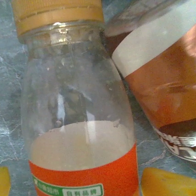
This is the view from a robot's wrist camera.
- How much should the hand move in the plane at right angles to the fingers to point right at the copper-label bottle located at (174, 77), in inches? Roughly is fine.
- right by 1 inch, then up by 2 inches
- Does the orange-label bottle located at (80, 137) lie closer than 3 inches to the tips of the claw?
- yep
